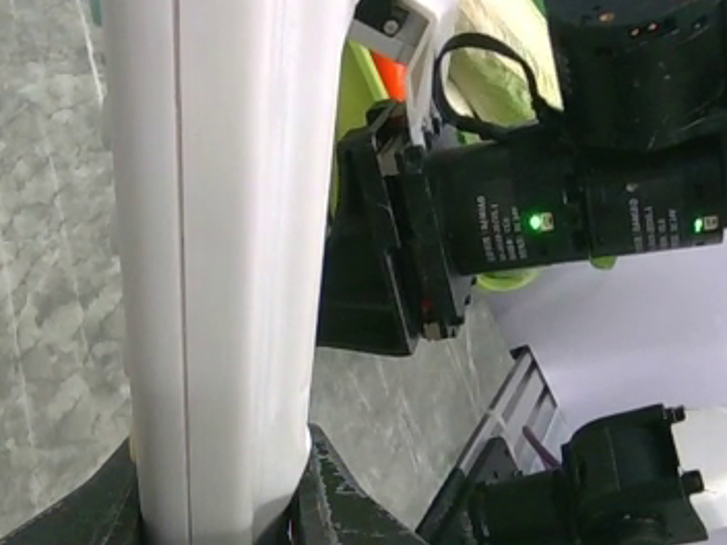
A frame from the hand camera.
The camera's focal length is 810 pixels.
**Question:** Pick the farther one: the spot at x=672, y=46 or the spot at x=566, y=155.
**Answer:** The spot at x=566, y=155

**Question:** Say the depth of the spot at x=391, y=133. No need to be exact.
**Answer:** Around 342 mm

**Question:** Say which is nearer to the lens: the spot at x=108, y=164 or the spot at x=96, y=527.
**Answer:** The spot at x=96, y=527

